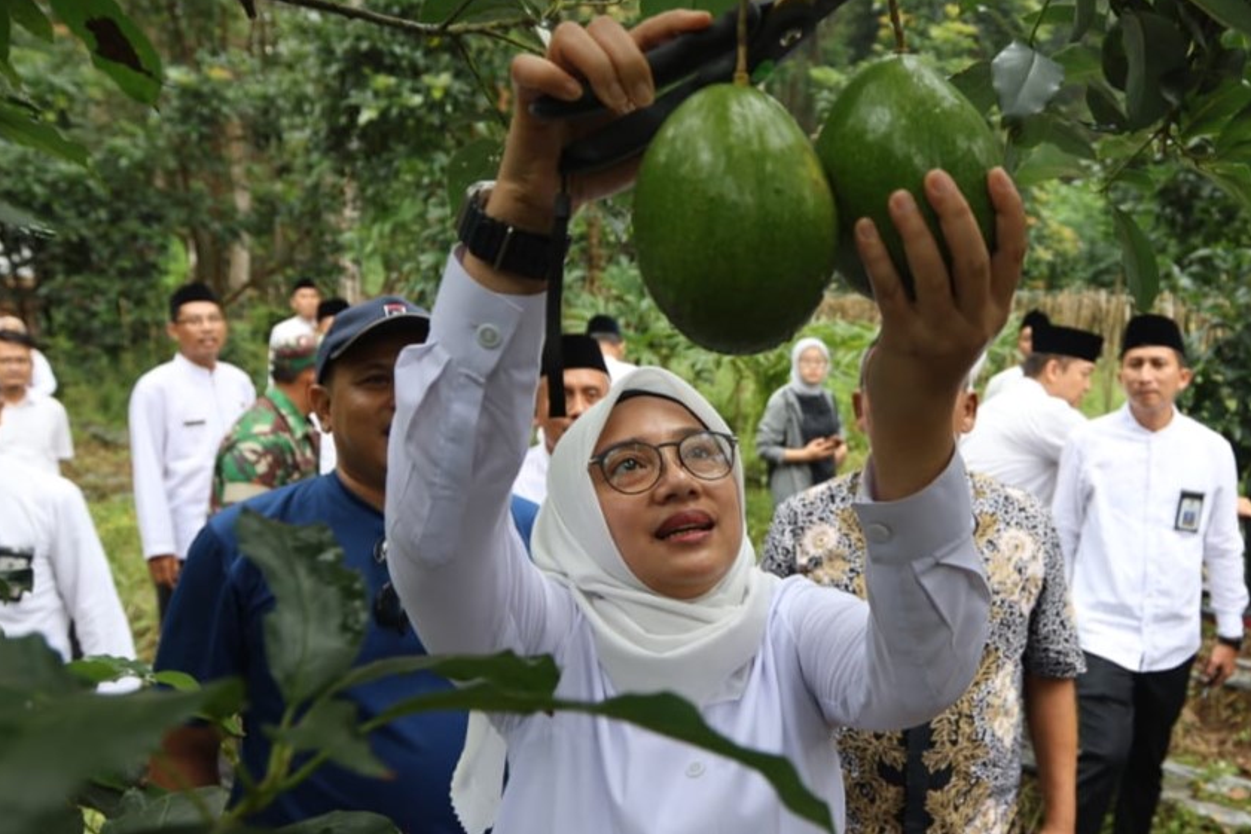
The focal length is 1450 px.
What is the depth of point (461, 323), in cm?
107.6
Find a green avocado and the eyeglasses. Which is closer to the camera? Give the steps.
Green avocado: at (732, 220), depth ≈ 83.6 cm
Eyeglasses: at (653, 463), depth ≈ 147.3 cm
Compare the depths: 83.6 < 147.3
Closer: green avocado
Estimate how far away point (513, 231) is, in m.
1.021
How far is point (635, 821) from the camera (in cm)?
136.6
